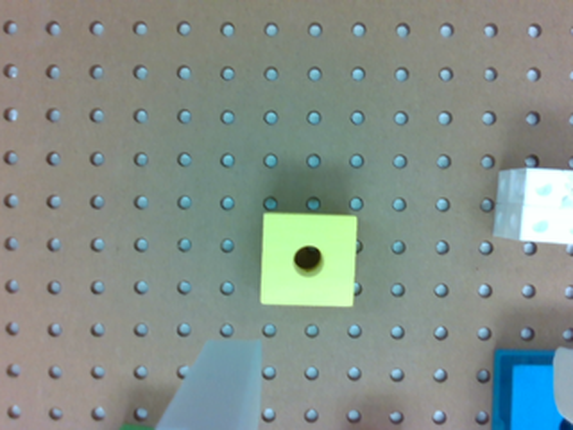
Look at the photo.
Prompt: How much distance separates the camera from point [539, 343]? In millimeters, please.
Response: Somewhere near 327 mm.

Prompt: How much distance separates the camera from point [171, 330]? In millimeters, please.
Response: Somewhere near 328 mm.

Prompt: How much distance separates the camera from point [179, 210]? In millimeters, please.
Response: Somewhere near 326 mm.

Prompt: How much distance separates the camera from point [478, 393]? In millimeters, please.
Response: Somewhere near 328 mm.

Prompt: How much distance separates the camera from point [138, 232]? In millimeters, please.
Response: Somewhere near 327 mm.

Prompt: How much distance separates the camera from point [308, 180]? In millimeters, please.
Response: Somewhere near 325 mm.

